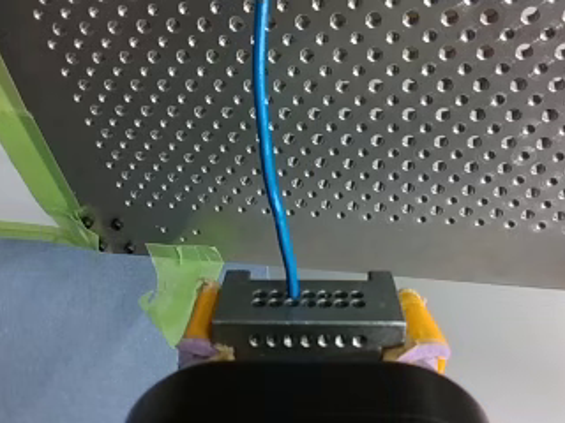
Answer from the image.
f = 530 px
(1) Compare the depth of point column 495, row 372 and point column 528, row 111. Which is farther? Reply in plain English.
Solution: It's point column 495, row 372.
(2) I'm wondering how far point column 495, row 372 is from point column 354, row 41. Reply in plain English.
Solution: It comes to 56.5 centimeters.
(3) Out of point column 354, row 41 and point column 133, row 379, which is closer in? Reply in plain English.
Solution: Should be point column 354, row 41.
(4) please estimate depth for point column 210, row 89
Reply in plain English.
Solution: Roughly 34.4 centimeters from the viewpoint.
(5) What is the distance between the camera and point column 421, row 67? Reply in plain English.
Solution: About 30.3 centimeters from the camera.
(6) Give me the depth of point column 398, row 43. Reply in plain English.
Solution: Somewhere near 29.5 centimeters.
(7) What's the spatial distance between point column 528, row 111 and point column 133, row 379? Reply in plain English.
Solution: Close to 54.7 centimeters.
